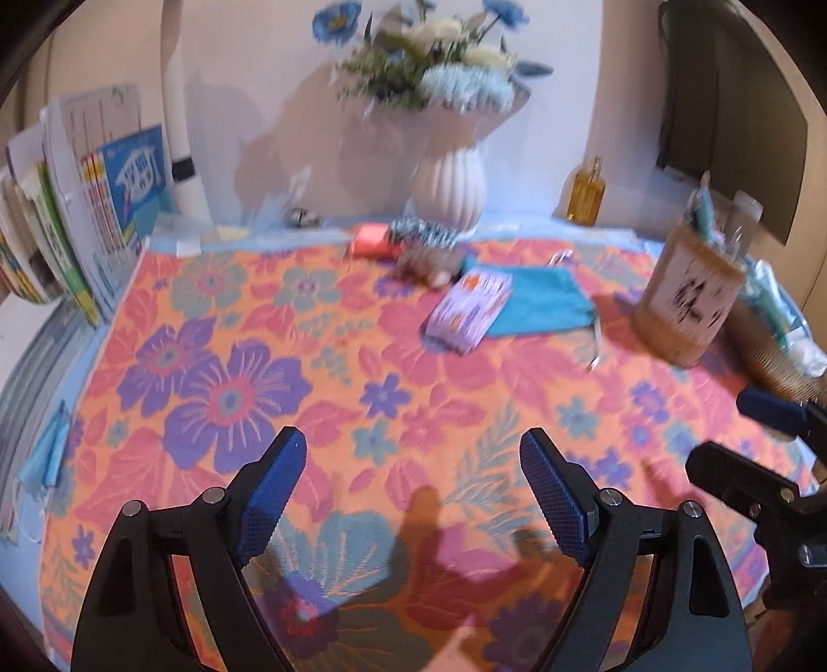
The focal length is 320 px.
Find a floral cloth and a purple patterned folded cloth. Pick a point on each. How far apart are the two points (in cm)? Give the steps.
Floral cloth: pixel (361, 393), depth ≈ 20.7 cm
Purple patterned folded cloth: pixel (468, 310), depth ≈ 23.5 cm
Offset in the image plane ≈ 9.5 cm
Depth offset = 23.5 - 20.7 = 2.8 cm
Straight-line distance = √(offset in the image plane² + depth offset²) = √(9.5² + 2.8²) = 9.9 cm
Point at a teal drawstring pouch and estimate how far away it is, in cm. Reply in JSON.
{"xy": [543, 303], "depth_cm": 27.9}
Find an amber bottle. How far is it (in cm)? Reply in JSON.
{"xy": [587, 194], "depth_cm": 43.8}
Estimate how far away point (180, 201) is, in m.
0.304
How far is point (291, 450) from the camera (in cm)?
9.8
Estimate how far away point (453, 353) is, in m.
0.237
